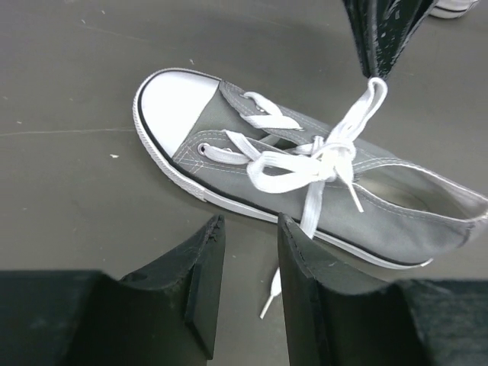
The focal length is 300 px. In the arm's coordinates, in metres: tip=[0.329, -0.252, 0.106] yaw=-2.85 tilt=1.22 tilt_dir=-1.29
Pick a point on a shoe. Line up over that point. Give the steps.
Shoe: pixel (219, 135)
Where the gripper would land: (249, 246)
Gap right in the picture ≈ -0.021 m
Gap up in the picture ≈ 0.069 m
Picture right, in the arm's axes = (cos(yaw), sin(yaw)) = (cos(-2.85), sin(-2.85)) = (-0.958, -0.287)
Picture up, in the arm's axes = (-sin(yaw), cos(yaw)) = (0.287, -0.958)
Move = gap right · picture right + gap up · picture up = -0.021 · (-0.958, -0.287) + 0.069 · (0.287, -0.958) = (0.040, -0.060) m
New position = tip + move = (0.329, -0.252) + (0.040, -0.060) = (0.369, -0.312) m
Length of the move = √(0.040² + (-0.060)²) = 0.072 m
Lined up before the move (within 0.02 m)? 0.072 ≥ 0.02, so no
